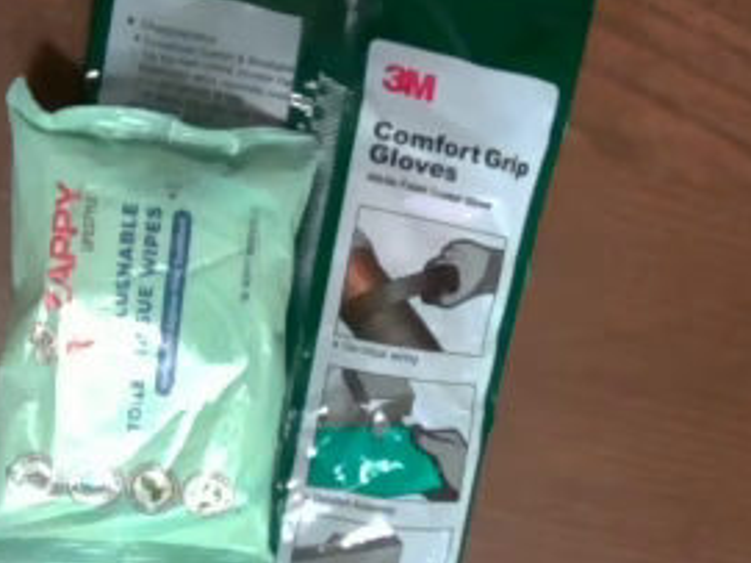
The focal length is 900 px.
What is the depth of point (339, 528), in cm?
27.7
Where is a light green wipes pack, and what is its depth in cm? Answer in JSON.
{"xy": [159, 201], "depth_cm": 22.4}
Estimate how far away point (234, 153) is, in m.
0.237
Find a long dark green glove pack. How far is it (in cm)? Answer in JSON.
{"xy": [356, 12], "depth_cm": 25.0}
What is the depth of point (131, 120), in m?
0.225
